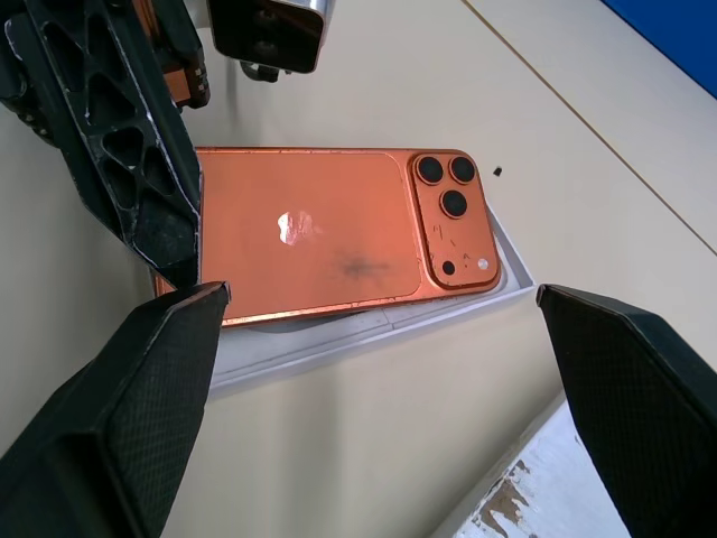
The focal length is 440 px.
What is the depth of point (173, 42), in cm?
11.2
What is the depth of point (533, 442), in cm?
18.3
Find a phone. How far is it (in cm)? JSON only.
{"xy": [315, 232], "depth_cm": 18.0}
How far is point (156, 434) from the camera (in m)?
0.065
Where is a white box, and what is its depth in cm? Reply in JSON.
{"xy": [260, 353], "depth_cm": 18.2}
